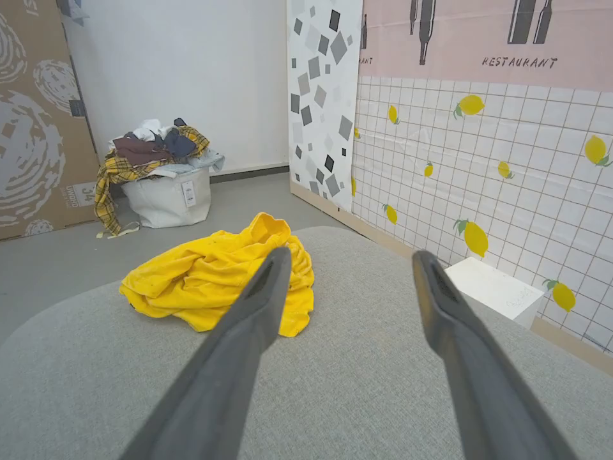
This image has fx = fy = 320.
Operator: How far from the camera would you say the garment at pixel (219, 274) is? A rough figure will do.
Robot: approximately 37 centimeters
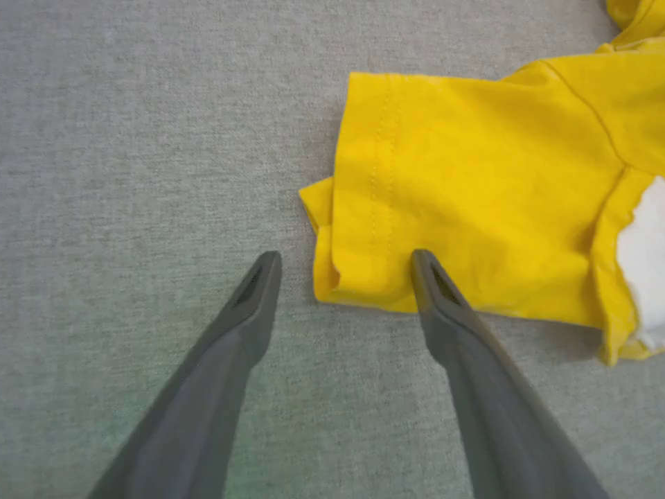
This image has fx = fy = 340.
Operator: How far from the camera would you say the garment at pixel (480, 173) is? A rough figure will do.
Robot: approximately 11 centimeters
